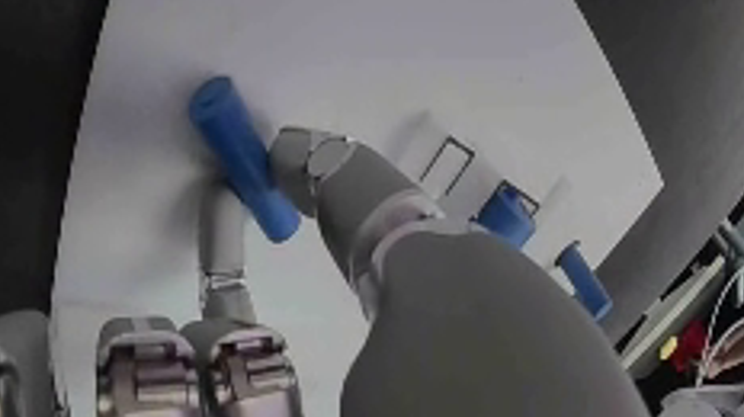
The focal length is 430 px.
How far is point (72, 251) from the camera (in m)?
0.13
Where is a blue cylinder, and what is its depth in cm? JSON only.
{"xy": [216, 113], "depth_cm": 11.2}
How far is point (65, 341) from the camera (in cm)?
14.7
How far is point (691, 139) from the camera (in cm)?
28.6
